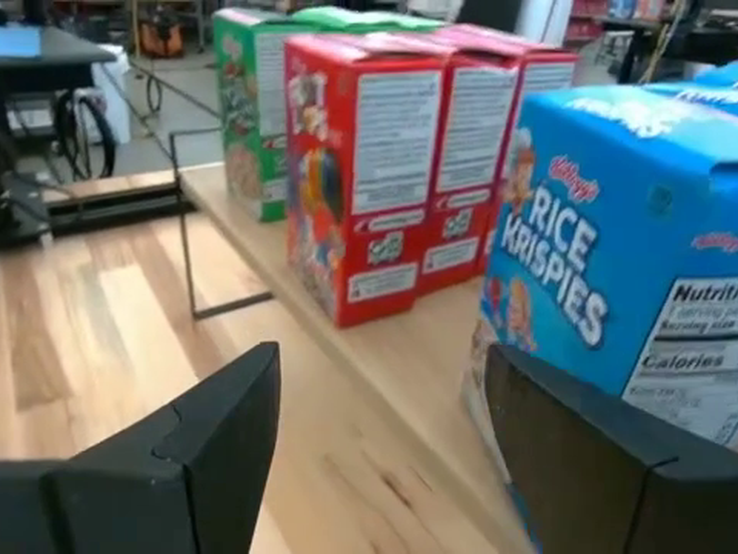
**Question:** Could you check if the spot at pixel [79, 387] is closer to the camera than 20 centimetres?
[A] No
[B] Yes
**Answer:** [A] No

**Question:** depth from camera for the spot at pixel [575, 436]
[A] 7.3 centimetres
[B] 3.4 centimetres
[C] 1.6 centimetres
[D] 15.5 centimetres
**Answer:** [A] 7.3 centimetres

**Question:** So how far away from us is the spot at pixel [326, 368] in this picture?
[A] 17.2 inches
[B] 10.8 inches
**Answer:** [A] 17.2 inches

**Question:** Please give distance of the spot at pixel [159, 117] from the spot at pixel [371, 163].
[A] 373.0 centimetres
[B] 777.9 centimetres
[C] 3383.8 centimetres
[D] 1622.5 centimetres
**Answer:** [A] 373.0 centimetres

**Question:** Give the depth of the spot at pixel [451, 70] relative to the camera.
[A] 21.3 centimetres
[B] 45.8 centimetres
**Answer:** [A] 21.3 centimetres

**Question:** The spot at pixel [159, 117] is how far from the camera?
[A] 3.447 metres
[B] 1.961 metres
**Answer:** [A] 3.447 metres

